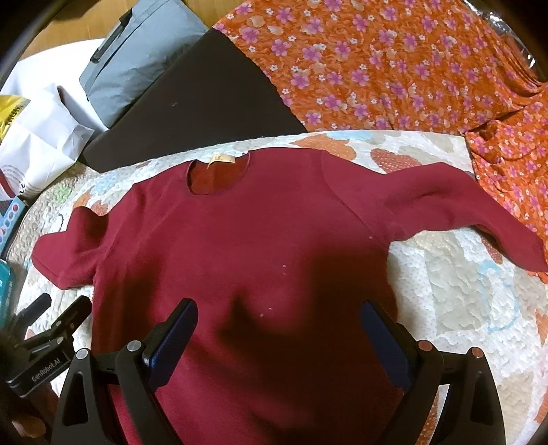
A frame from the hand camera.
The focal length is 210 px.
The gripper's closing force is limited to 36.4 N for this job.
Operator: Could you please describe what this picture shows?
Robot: A dark red long-sleeved top is spread out on a pale patterned fabric, with an orange floral cloth and a grey and black item behind it and black gripper fingers in the foreground.
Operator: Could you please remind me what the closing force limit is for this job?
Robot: The closing force limit is 36.4 N.
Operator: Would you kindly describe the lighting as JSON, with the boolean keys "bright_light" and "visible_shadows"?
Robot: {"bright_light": true, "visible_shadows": true}
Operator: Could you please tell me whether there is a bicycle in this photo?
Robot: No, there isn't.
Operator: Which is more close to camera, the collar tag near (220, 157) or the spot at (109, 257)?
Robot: Looks like the spot at (109, 257).
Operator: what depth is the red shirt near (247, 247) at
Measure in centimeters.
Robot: 20.4 centimetres from the camera.
